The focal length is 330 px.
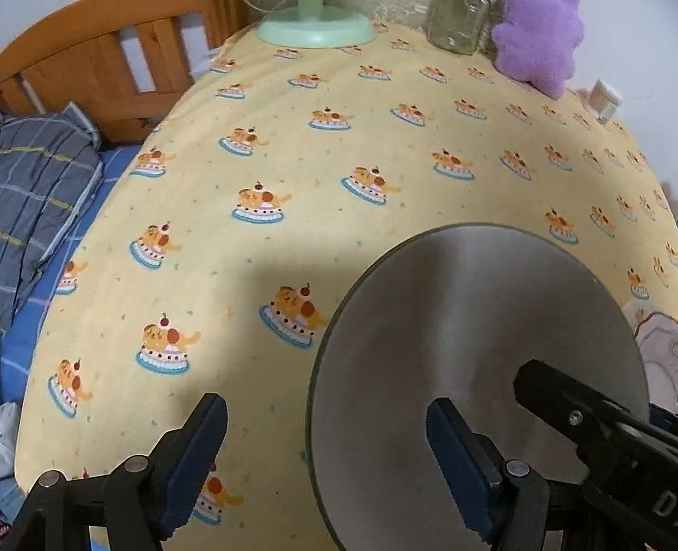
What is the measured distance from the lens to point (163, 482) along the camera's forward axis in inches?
2.27

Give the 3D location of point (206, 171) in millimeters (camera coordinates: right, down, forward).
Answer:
(-104, -85, 239)

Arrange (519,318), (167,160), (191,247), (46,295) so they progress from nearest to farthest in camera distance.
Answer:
(519,318) < (191,247) < (167,160) < (46,295)

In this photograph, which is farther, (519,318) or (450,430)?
(519,318)

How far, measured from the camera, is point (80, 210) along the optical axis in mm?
562

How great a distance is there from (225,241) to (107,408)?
0.442 feet

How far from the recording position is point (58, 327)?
170mm

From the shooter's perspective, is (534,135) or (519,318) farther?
(534,135)

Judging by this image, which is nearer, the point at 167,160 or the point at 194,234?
the point at 194,234

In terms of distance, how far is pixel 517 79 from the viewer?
1.261 feet

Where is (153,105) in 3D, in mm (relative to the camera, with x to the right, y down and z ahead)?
(-434, -425, 624)

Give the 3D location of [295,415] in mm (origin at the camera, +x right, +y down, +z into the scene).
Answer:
(-23, 75, 165)

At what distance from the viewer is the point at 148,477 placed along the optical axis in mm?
58

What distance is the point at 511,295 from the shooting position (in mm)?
118

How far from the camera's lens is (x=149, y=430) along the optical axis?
151mm

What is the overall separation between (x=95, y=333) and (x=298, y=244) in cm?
15.2

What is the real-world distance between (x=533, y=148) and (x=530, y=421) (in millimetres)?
304

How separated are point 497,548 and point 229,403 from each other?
0.508 feet

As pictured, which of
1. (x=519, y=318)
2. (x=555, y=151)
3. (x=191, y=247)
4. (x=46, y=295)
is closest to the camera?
(x=519, y=318)

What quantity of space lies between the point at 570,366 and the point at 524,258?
5.1cm

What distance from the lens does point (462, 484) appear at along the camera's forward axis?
0.071 metres

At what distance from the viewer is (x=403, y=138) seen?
0.275m

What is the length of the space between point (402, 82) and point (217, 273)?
297 mm
